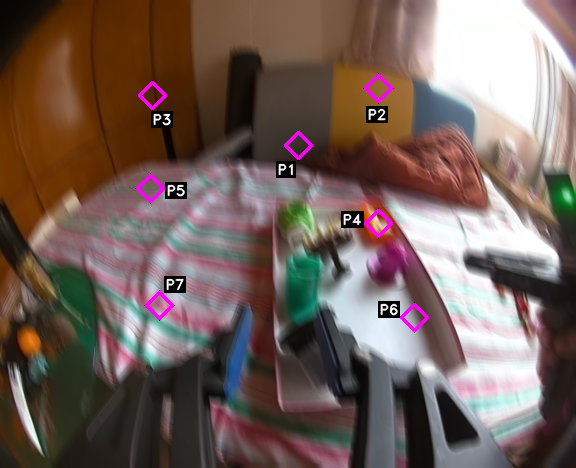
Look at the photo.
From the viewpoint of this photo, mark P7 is 24 centimeters away.
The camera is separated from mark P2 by 71 centimeters.
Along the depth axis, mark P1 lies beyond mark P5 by 45 centimeters.
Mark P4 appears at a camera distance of 32 centimeters.
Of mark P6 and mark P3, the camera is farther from mark P3.
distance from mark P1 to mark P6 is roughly 93 centimeters
